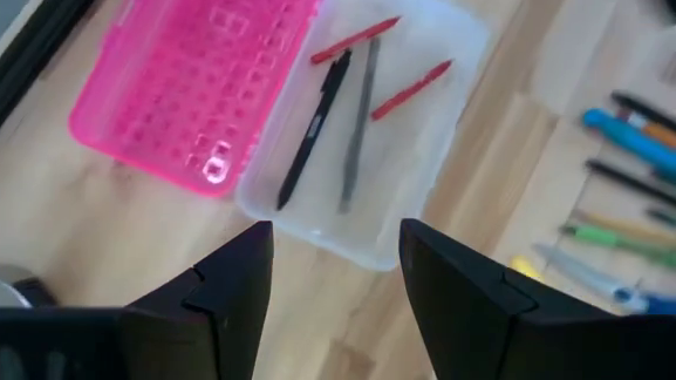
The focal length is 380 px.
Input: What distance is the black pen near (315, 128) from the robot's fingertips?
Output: 8.1 inches.
